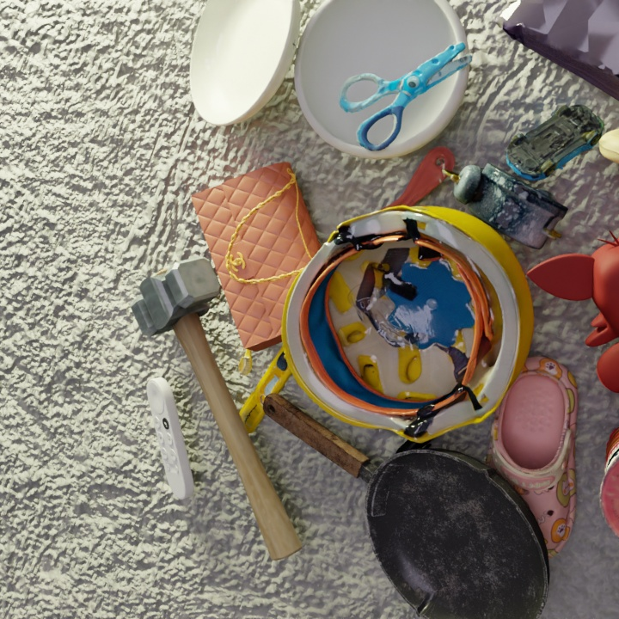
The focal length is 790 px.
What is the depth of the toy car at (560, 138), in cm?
74.7
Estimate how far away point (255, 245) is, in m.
0.787
